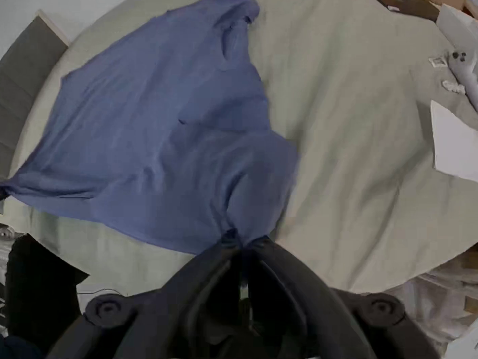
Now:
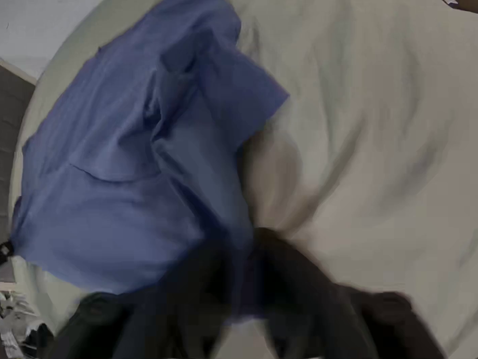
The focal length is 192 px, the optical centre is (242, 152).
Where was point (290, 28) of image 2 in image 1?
[285, 16]
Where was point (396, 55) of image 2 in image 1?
[333, 27]
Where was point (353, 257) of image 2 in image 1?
[303, 79]
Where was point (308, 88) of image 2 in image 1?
[288, 34]
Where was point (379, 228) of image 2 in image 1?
[314, 72]
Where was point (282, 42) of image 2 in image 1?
[280, 20]
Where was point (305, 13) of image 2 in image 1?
[294, 11]
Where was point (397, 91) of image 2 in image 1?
[329, 37]
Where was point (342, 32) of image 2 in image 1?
[309, 18]
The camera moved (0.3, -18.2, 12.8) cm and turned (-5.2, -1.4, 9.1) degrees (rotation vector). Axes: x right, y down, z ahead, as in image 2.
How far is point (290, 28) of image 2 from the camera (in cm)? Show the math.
Same point in image 1: (285, 16)
Lens distortion: too large to triangulate
Estimated depth ≈ 14.0 cm
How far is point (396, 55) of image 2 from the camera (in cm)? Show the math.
Same point in image 1: (333, 27)
Lens distortion: too large to triangulate
Estimated depth ≈ 10.6 cm
